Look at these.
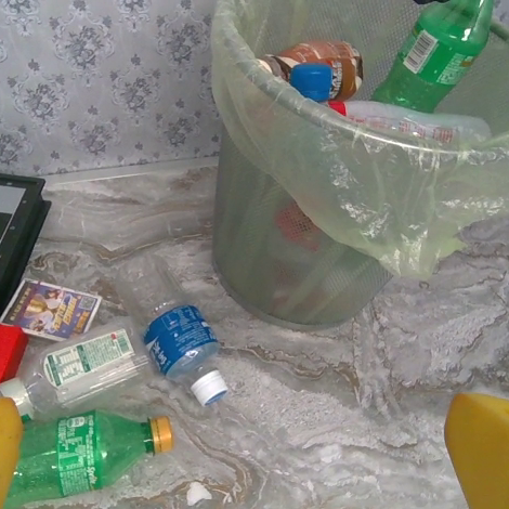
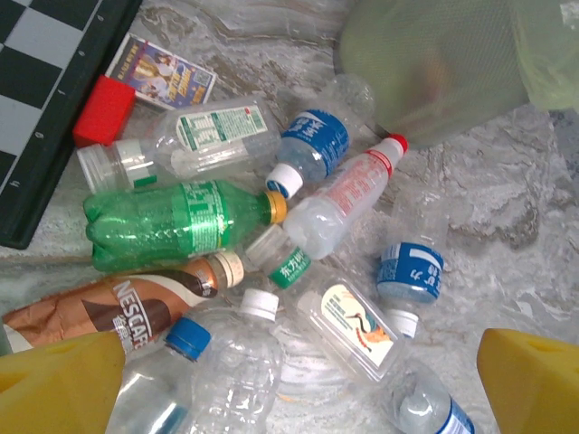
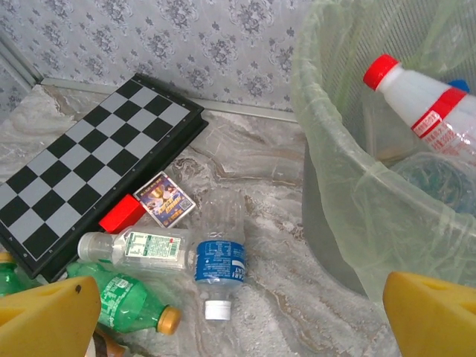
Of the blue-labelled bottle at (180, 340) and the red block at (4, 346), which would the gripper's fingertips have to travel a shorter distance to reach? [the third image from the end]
the blue-labelled bottle
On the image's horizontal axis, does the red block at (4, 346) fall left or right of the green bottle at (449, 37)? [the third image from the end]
left
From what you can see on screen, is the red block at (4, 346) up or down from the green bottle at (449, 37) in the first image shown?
down
